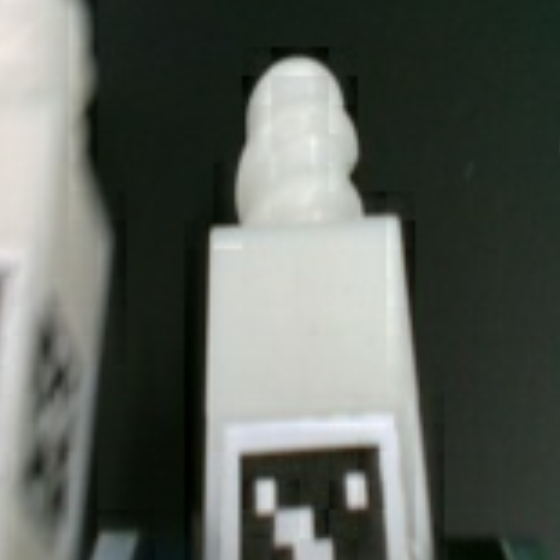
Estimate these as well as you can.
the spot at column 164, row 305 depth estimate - 12.0 centimetres.
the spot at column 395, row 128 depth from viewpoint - 13.5 centimetres.
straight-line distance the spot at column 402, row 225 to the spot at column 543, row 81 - 4.4 centimetres.
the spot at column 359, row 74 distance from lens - 14.0 centimetres.
